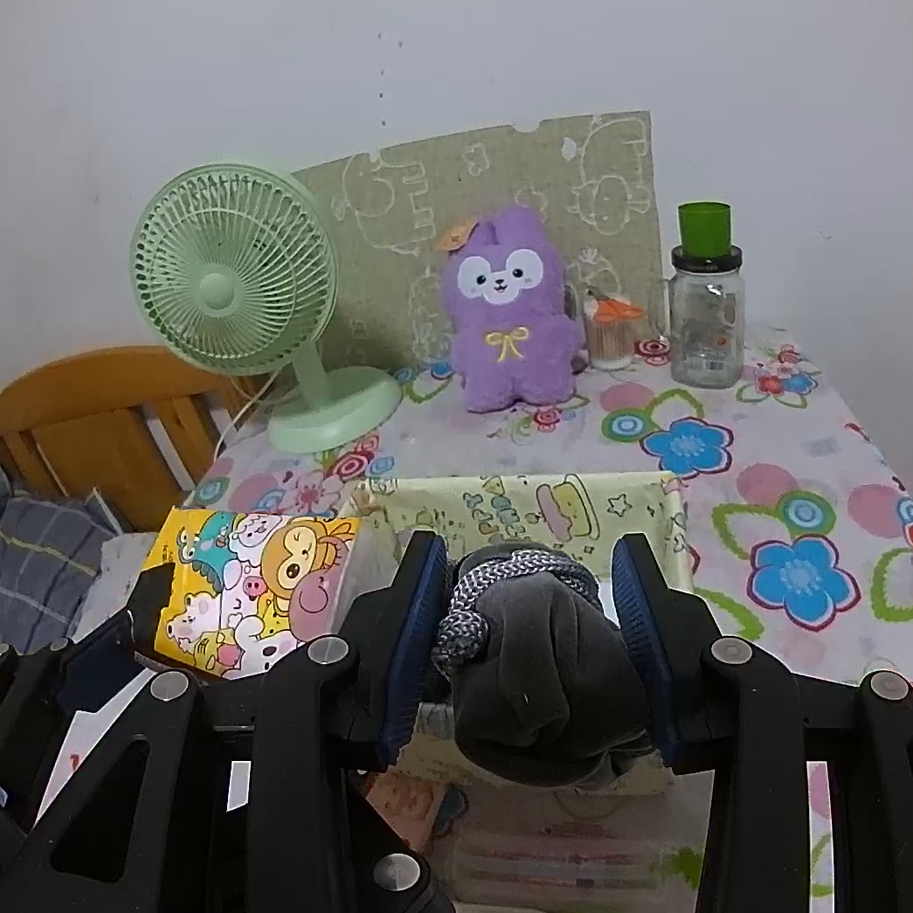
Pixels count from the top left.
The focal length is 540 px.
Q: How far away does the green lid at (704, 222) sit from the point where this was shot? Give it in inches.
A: Somewhere near 18.1 in.
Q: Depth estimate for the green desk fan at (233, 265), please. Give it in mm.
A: Maybe 404 mm.
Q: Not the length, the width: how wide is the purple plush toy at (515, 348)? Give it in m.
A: My estimate is 0.120 m.
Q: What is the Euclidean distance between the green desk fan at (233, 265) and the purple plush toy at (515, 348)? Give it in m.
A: I'd say 0.283 m.
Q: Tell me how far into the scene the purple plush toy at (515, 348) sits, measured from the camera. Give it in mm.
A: I'd say 537 mm.
